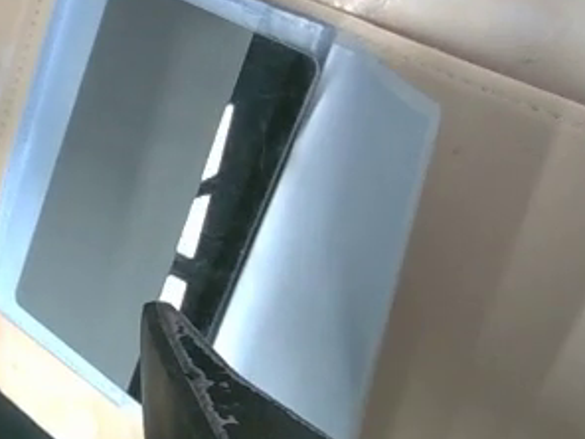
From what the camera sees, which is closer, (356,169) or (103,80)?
(356,169)

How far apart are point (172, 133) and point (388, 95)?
0.151 ft

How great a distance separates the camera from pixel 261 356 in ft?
0.605

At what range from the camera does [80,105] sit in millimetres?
197

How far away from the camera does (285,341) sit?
18.1cm

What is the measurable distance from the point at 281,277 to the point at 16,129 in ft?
0.296

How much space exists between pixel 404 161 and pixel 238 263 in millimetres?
39

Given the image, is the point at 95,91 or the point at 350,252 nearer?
the point at 350,252

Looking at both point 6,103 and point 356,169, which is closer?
point 356,169

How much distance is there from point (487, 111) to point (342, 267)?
1.56 inches

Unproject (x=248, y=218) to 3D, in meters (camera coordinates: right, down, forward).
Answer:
(-0.009, 0.000, 0.176)

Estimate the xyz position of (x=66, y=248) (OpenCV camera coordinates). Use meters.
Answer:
(-0.054, 0.007, 0.201)

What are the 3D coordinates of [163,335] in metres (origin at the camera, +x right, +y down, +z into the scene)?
(-0.019, 0.017, 0.123)

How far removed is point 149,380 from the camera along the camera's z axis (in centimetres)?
12.6

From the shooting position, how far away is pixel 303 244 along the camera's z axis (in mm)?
178

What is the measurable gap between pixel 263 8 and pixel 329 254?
0.051m

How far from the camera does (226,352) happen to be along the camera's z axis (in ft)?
0.619

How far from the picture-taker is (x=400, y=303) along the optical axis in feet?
0.552

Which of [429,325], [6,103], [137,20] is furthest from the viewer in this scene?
[6,103]

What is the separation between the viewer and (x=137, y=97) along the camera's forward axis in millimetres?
187

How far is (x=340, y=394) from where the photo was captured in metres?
0.175

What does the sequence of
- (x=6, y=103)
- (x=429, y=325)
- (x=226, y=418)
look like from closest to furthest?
(x=226, y=418) < (x=429, y=325) < (x=6, y=103)

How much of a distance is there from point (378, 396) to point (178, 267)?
0.157 feet
